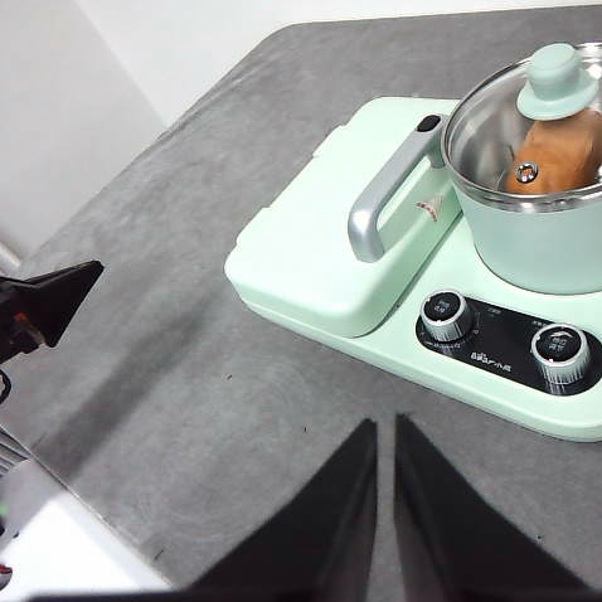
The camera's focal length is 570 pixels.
depth to the orange-brown potato ... 0.361 m
true width of the knob at pixel [446, 315] ... 0.033 m
depth reading for the knob at pixel [446, 315] ... 0.391 m
direct distance the knob at pixel [446, 315]–the orange-brown potato at pixel [567, 147] ... 0.133 m
